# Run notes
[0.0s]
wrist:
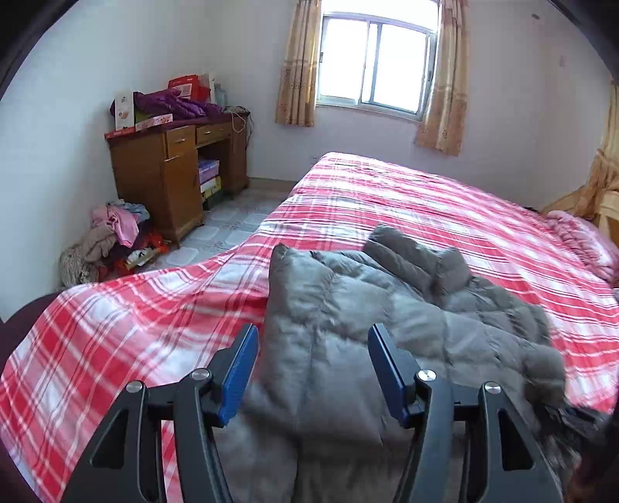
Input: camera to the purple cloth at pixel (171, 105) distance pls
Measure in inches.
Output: 38 inches
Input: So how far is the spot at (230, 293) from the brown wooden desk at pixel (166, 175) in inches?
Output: 47 inches
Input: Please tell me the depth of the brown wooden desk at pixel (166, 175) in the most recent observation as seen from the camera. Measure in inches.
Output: 42 inches
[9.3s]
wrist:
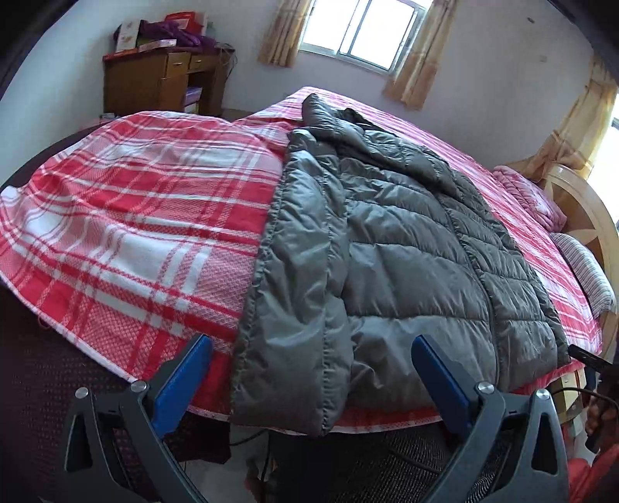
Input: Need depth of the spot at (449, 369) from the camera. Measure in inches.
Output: 3 inches
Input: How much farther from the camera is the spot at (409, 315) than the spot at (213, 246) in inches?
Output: 1 inch
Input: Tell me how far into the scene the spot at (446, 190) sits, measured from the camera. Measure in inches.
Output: 14 inches
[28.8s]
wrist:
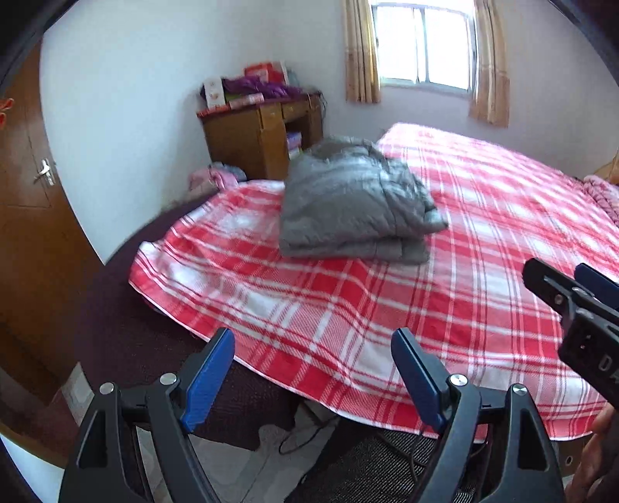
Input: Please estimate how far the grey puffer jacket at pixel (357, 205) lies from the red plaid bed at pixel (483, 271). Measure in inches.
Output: 9 inches
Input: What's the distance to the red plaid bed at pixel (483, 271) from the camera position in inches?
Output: 12 inches
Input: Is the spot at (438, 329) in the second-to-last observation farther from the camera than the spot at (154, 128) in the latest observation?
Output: no
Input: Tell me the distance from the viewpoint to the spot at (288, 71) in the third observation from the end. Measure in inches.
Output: 57 inches
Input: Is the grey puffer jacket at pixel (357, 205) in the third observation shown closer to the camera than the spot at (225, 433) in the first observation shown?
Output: no
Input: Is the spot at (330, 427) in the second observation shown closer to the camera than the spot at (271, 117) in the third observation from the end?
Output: yes
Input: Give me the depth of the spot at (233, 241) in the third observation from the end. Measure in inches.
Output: 57 inches
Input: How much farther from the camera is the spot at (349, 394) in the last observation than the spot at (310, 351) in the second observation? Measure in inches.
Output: 4 inches
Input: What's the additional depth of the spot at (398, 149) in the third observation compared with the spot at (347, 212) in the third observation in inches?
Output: 20 inches
